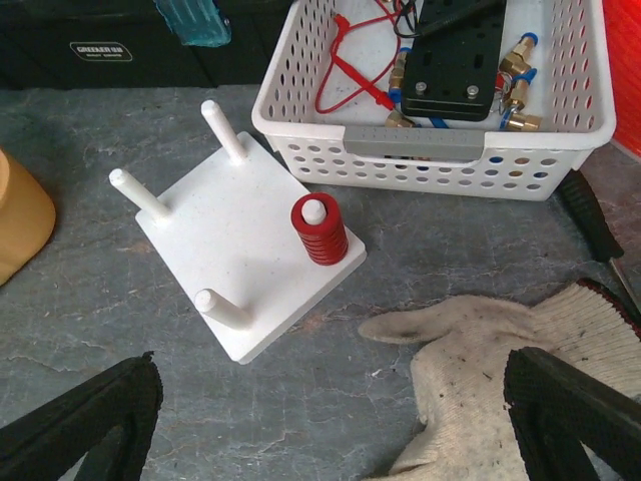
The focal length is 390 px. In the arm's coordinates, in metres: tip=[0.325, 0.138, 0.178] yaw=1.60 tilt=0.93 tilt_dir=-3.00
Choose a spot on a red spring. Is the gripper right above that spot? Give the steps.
Red spring: at (326, 239)
Spot straight below the gripper: (365, 407)
Offset right in the image ≈ -0.016 m
Offset up in the image ≈ 0.091 m
Image right, in the arm's axes = (cos(yaw), sin(yaw)) = (cos(1.60), sin(1.60)) = (-0.029, 1.000)
Image up, in the arm's axes = (-sin(yaw), cos(yaw)) = (-1.000, -0.029)
Move = offset right × image right + offset up × image up = -0.016 × (-0.029, 1.000) + 0.091 × (-1.000, -0.029) = (-0.091, -0.019) m
New position = tip + move = (0.325, 0.138) + (-0.091, -0.019) = (0.234, 0.119) m
Length of the move = √((-0.091)² + (-0.019)²) = 0.093 m
Lined up (within 0.02 m)? 0.093 ≥ 0.02, so no
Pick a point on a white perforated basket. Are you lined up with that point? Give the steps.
White perforated basket: at (519, 165)
Spot straight below the gripper: (365, 407)
Offset right in the image ≈ 0.104 m
Offset up in the image ≈ 0.134 m
Image right, in the arm's axes = (cos(yaw), sin(yaw)) = (cos(1.60), sin(1.60)) = (-0.029, 1.000)
Image up, in the arm's axes = (-sin(yaw), cos(yaw)) = (-1.000, -0.029)
Move = offset right × image right + offset up × image up = 0.104 × (-0.029, 1.000) + 0.134 × (-1.000, -0.029) = (-0.137, 0.100) m
New position = tip + move = (0.325, 0.138) + (-0.137, 0.100) = (0.188, 0.238) m
Length of the move = √((-0.137)² + 0.100²) = 0.170 m
Lined up (within 0.02 m)? 0.170 ≥ 0.02, so no
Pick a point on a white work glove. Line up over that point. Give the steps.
White work glove: at (466, 441)
Spot straight below the gripper: (365, 407)
Offset right in the image ≈ 0.053 m
Offset up in the image ≈ -0.018 m
Image right, in the arm's axes = (cos(yaw), sin(yaw)) = (cos(1.60), sin(1.60)) = (-0.029, 1.000)
Image up, in the arm's axes = (-sin(yaw), cos(yaw)) = (-1.000, -0.029)
Move = offset right × image right + offset up × image up = 0.053 × (-0.029, 1.000) + (-0.018) × (-1.000, -0.029) = (0.016, 0.054) m
New position = tip + move = (0.325, 0.138) + (0.016, 0.054) = (0.341, 0.192) m
Length of the move = √(0.016² + 0.054²) = 0.056 m
Lined up before the move (within 0.02 m)? 0.056 ≥ 0.02, so no
